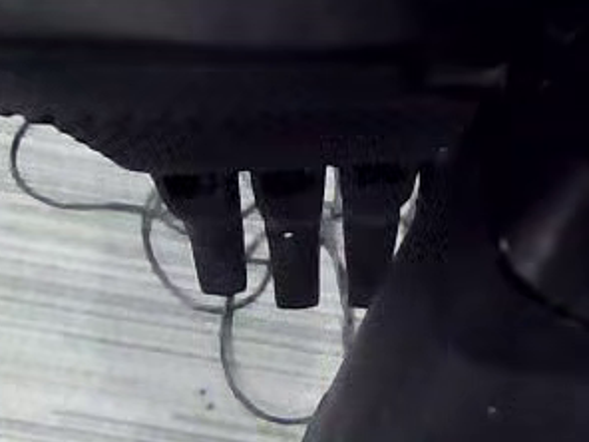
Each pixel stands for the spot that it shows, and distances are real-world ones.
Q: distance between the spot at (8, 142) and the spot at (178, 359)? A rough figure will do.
About 0.31 m
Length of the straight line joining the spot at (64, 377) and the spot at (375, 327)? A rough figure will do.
About 0.63 m
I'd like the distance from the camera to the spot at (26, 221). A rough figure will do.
About 0.69 m
